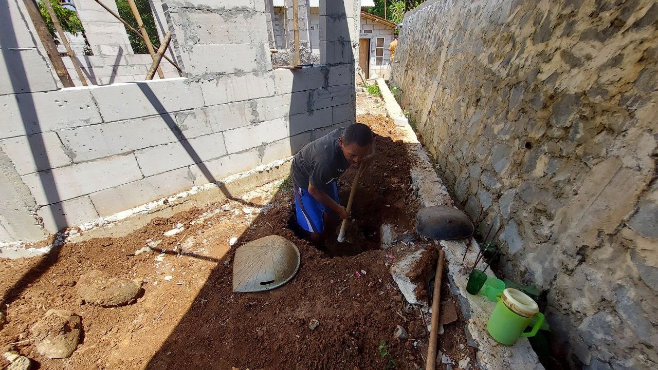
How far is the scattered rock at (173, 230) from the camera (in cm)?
327.8
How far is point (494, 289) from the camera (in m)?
1.839
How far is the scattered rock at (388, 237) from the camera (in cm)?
323.0
